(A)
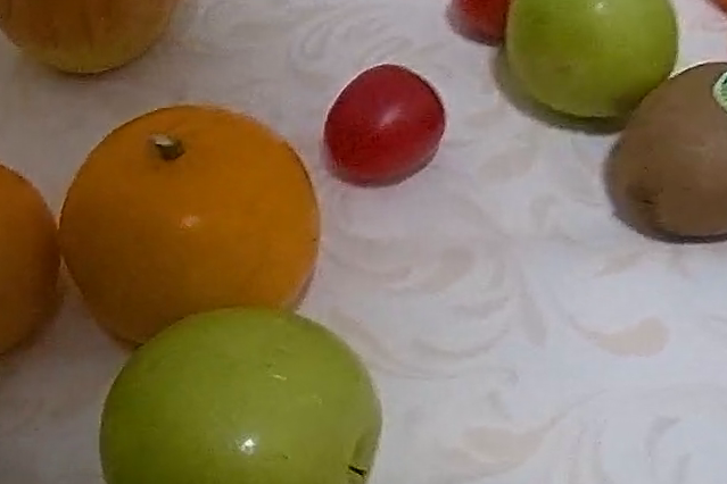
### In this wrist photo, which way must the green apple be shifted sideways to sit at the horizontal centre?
Right

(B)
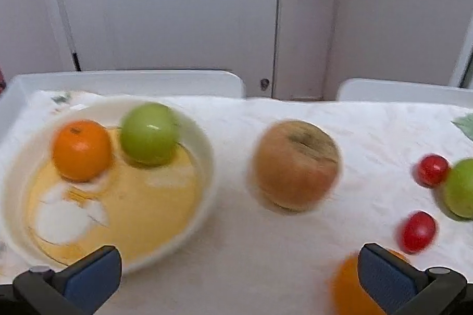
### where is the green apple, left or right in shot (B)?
Left

